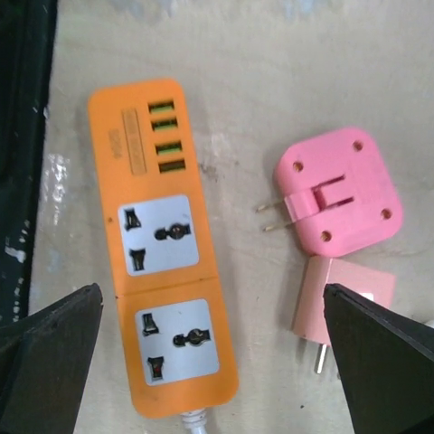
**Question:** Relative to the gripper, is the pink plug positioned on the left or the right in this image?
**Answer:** right

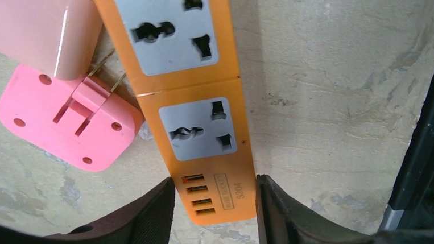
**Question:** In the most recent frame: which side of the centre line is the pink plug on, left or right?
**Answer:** left

